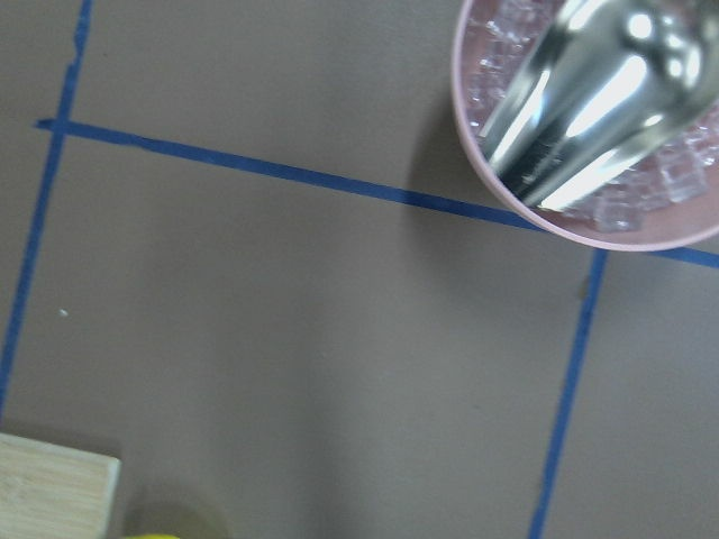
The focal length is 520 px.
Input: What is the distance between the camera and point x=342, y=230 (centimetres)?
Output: about 38cm
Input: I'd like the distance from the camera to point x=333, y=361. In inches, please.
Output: about 15in
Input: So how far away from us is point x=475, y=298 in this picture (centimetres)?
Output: about 38cm
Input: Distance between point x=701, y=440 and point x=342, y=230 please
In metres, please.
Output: about 0.31m
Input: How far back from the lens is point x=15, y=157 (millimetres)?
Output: about 377mm
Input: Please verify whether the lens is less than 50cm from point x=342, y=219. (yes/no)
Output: yes
